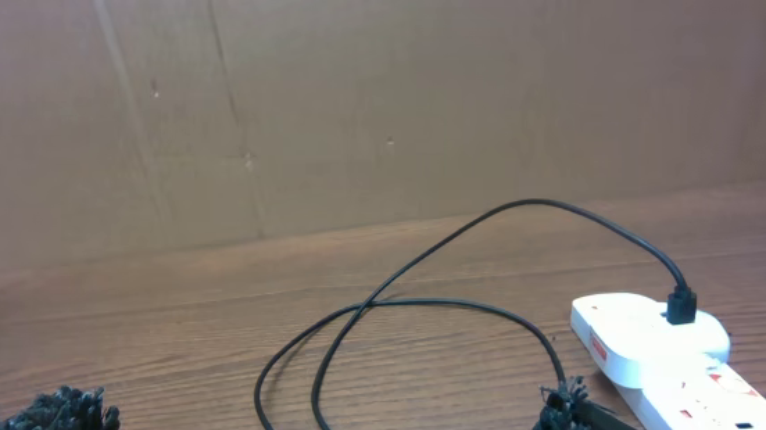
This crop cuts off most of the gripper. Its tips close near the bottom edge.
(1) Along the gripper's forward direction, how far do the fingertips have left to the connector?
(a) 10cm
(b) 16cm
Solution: b
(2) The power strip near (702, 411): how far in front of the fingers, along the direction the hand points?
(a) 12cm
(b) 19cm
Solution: a
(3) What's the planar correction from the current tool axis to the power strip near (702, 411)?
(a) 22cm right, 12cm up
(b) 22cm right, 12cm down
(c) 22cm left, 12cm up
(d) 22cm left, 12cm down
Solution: b
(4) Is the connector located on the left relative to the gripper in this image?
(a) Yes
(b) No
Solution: b
